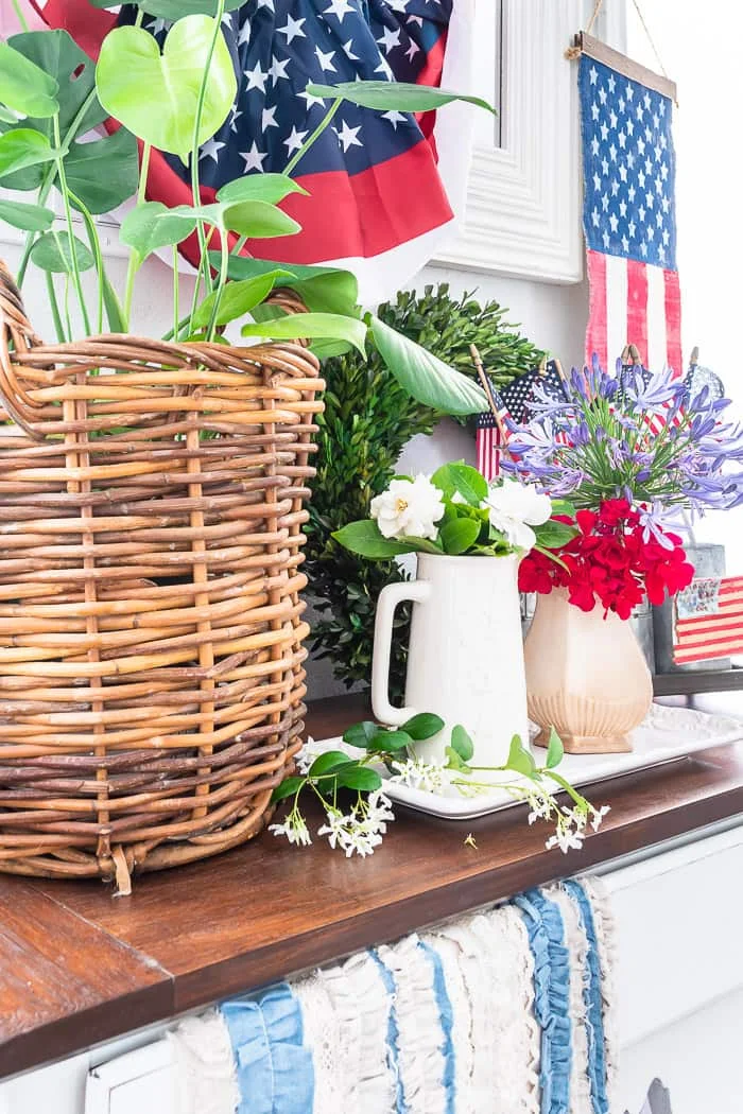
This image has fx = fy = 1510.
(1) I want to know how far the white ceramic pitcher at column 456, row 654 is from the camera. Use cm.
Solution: 135.4 centimetres
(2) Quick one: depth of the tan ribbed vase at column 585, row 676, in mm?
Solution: 1470 millimetres
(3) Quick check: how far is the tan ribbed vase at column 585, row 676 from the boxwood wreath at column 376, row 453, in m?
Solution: 0.357 metres
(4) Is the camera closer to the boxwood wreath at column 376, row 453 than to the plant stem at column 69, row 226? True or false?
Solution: false
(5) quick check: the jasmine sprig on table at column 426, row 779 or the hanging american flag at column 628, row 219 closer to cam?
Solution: the jasmine sprig on table
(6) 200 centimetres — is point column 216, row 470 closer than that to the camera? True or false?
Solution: true
